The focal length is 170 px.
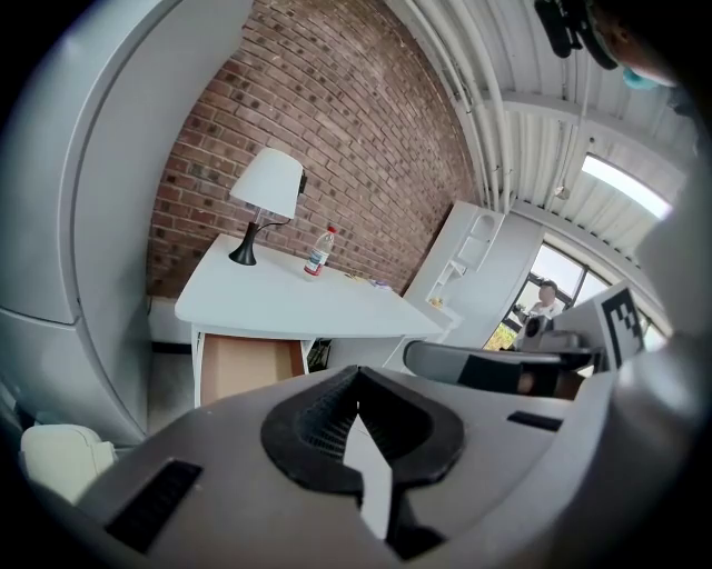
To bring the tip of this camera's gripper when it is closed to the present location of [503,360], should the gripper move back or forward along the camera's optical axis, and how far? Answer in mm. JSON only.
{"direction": "back", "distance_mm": 38}

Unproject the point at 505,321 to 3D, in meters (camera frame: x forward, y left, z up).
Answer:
(2.331, -2.625, -0.662)

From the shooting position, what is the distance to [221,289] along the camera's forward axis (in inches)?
13.18

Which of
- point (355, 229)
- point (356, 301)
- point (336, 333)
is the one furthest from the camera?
point (355, 229)

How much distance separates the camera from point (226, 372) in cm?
38.0

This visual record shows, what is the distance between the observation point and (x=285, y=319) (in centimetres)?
37.2

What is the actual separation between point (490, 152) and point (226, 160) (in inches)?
89.56

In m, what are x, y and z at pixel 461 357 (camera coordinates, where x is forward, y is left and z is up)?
(0.089, -0.065, -0.045)

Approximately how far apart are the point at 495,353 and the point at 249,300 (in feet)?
1.438

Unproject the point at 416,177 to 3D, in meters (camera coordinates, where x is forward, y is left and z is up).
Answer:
(1.192, -0.497, 0.875)

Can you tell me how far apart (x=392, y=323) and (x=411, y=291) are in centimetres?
129.1

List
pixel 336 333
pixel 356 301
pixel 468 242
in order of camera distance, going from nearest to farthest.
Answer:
pixel 336 333
pixel 356 301
pixel 468 242

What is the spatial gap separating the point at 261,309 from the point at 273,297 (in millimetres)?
75

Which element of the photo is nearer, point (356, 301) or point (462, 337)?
point (356, 301)

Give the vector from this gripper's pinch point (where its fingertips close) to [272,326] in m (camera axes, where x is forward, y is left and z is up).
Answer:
(0.219, 0.185, -0.036)

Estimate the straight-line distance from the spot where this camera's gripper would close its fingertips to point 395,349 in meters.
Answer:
0.818

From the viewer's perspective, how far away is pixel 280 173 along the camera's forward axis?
1.310ft

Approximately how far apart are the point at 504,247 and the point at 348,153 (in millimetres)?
2781

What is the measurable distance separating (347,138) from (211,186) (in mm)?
722

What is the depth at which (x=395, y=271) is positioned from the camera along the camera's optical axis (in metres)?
1.682

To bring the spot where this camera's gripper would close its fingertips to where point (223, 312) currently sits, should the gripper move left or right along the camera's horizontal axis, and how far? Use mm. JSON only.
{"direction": "left", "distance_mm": 270}

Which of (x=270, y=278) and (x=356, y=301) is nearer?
(x=270, y=278)

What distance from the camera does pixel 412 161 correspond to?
108.4 cm

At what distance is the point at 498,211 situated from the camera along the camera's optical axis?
214.9cm

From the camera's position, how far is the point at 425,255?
1911 millimetres

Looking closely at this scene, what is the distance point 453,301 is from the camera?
252.1 centimetres

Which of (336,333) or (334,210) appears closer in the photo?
(336,333)
